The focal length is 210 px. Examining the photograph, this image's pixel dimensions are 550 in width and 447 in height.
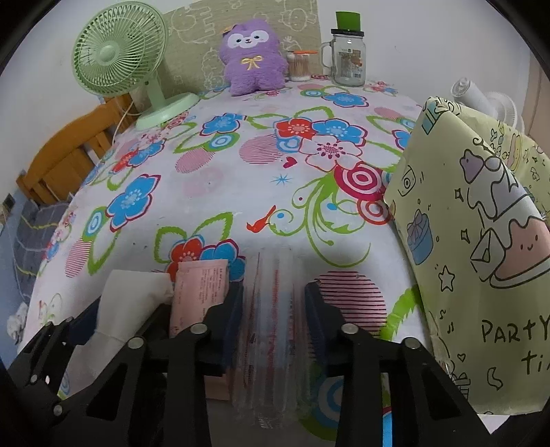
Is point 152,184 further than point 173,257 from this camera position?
Yes

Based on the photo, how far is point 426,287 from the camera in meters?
0.098

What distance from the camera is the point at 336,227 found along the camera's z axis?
0.503ft

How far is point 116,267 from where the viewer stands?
0.160 meters

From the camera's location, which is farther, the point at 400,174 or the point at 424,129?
the point at 400,174

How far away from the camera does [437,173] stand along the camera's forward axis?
0.256 ft

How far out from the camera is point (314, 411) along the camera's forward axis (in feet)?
0.279

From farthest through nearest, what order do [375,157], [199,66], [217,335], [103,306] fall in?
[199,66] → [375,157] → [103,306] → [217,335]

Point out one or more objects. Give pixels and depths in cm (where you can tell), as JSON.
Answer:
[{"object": "cotton swab box", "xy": [299, 65], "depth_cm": 37.1}, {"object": "clear plastic packet", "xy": [273, 309]}, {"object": "pink packet", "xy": [199, 292], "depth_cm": 12.1}]

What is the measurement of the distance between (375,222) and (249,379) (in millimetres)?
137

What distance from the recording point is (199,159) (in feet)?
0.773

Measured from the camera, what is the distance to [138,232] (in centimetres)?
18.0

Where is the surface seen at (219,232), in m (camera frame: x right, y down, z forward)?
(-0.043, -0.003, 0.166)

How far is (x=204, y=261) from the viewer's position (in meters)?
0.136

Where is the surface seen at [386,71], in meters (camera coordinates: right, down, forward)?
(0.333, -0.482, 0.414)

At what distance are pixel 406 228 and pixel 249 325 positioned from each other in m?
0.114

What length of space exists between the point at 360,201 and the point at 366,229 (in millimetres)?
29

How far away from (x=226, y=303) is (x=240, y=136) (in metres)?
0.228
